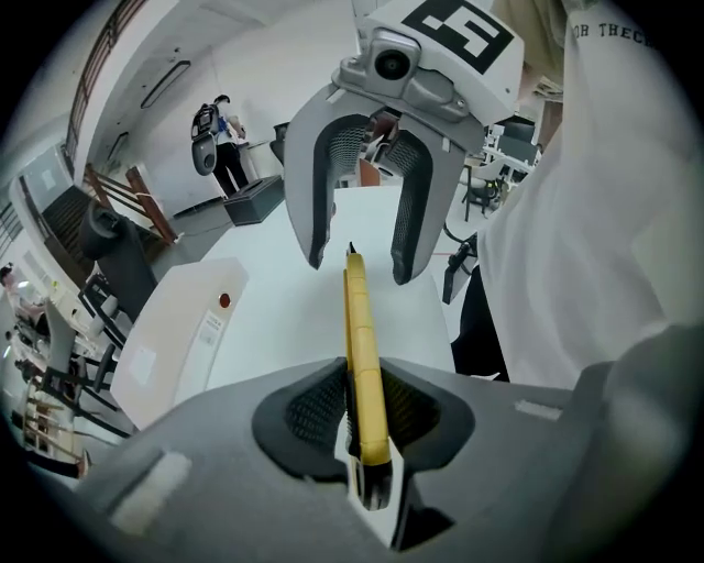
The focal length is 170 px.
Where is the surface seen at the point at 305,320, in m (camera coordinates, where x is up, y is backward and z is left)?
(-0.067, -0.240, 0.074)

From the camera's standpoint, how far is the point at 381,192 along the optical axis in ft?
1.748

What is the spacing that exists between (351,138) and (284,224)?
1.394 ft

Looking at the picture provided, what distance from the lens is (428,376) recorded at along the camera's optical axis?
0.233 ft

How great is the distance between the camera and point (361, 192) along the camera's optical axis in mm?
545

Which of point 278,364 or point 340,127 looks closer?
point 340,127

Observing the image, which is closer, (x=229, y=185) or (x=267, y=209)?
(x=267, y=209)

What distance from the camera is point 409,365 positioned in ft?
0.296

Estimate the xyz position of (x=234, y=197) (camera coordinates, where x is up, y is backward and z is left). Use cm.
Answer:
(25.4, -43.3, 38.3)

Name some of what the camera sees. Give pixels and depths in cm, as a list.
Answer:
- yellow knife (360, 341): 9.8 cm

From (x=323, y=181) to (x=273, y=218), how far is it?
494 mm

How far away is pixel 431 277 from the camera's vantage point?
0.268 m

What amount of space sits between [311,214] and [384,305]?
0.190 meters

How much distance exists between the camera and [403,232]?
0.100 metres

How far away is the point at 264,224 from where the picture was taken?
1.537ft

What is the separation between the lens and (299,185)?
0.264 ft

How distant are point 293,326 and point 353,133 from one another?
241 mm

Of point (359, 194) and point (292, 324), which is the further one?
point (359, 194)
